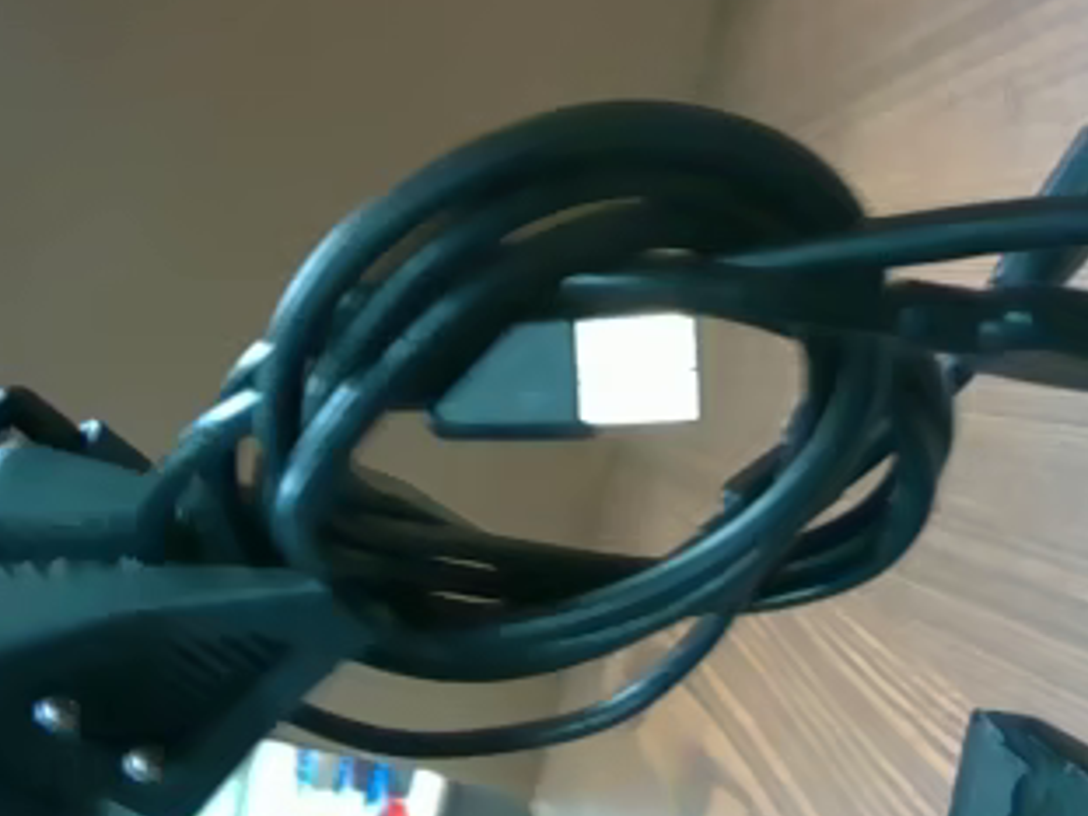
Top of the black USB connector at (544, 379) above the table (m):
0.218
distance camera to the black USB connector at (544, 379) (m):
0.122
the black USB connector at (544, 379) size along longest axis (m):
0.027
